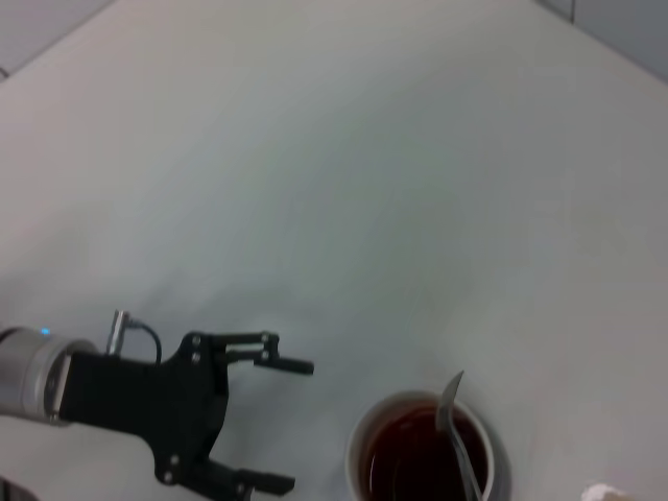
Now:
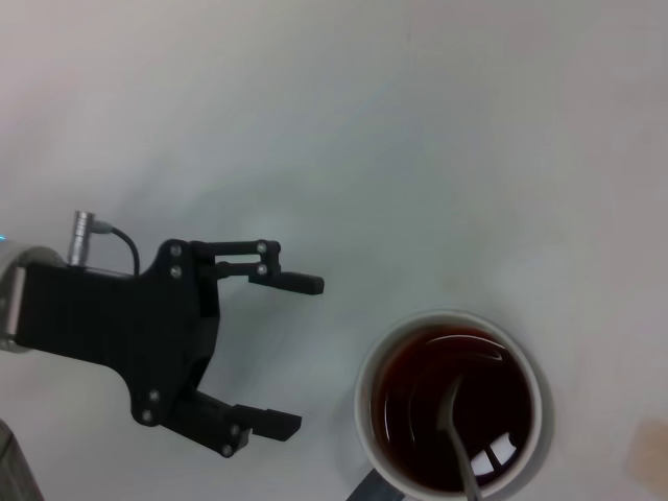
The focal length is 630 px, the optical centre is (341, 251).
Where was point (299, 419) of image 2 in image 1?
[293, 480]
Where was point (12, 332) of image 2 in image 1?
[57, 408]
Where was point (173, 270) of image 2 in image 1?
[194, 356]
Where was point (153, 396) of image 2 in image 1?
[174, 459]
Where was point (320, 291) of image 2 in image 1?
[311, 372]
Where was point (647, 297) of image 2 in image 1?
[581, 376]
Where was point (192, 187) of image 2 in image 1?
[204, 289]
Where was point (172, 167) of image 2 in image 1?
[188, 272]
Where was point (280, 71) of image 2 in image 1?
[279, 193]
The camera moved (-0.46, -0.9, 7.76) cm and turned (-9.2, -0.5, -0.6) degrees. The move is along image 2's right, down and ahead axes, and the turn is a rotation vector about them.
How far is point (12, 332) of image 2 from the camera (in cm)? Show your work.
Same point in image 1: (57, 408)
Lens distortion: small
Without the rotation = (57, 408) rotated by (9.2, 0.5, 0.6) degrees = (70, 301)
Disparity in x = 70 - 12 = 58 px
Pixels from centre = 70 - 341 = -271 px
Depth = (focal length * move right - pixels from centre * move ahead) / disparity = (630 * (-0.46) - (-271) * 7.76) / 58 = (-289.8 - (-2102.96)) / 58 = 1813.16 / 58 = 31.3 cm
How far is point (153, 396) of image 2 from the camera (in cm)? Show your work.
Same point in image 1: (174, 459)
Lens distortion: small
Without the rotation = (174, 459) rotated by (9.2, 0.5, 0.6) degrees = (185, 350)
Disparity in y = 350 - 396 = -46 px
Pixels from centre = 350 - 251 = 99 px
Depth = (focal length * move down - pixels from centre * move ahead) / disparity = (630 * (-0.9) - 99 * 7.76) / (-46) = (-567 - 768.24) / (-46) = -1335.24 / (-46) = 29.0 cm
